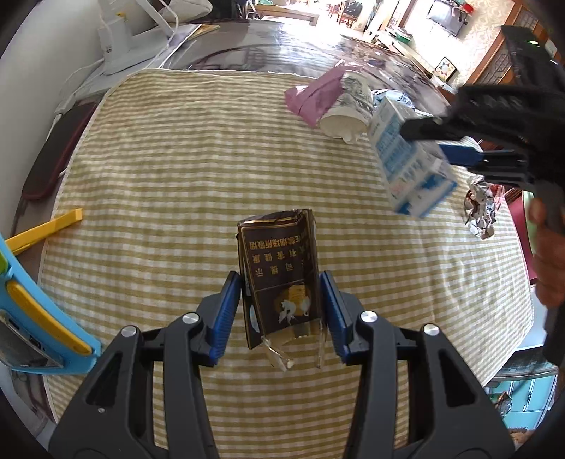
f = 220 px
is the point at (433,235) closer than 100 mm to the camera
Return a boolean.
false

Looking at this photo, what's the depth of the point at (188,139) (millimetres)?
196 mm

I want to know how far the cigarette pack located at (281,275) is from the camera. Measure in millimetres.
107 mm

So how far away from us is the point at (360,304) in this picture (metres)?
0.084 m

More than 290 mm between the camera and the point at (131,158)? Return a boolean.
false

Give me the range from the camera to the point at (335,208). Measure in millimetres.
190 mm

